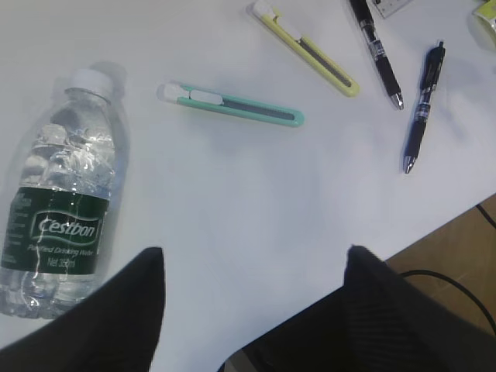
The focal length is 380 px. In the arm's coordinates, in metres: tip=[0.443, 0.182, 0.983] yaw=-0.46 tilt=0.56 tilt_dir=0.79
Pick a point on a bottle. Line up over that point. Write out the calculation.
Bottle: pixel (59, 205)
Going straight down, the gripper lands at: (204, 248)
Offset right in the picture: about -0.101 m
Offset up in the picture: about 0.030 m
Picture right, in the arm's axes = (cos(yaw), sin(yaw)) = (cos(-0.46), sin(-0.46)) = (0.896, -0.444)
Picture up, in the arm's axes = (-sin(yaw), cos(yaw)) = (0.444, 0.896)
Move = offset right * picture right + offset up * picture up = -0.101 * (0.896, -0.444) + 0.030 * (0.444, 0.896) = (-0.077, 0.072) m
Target = tip + move = (0.443, 0.182) + (-0.077, 0.072) = (0.366, 0.254) m
Length of the move = sqrt((-0.077)^2 + 0.072^2) = 0.105 m
Lined up before moving (within 0.02 m)? 0.105 >= 0.02, so no
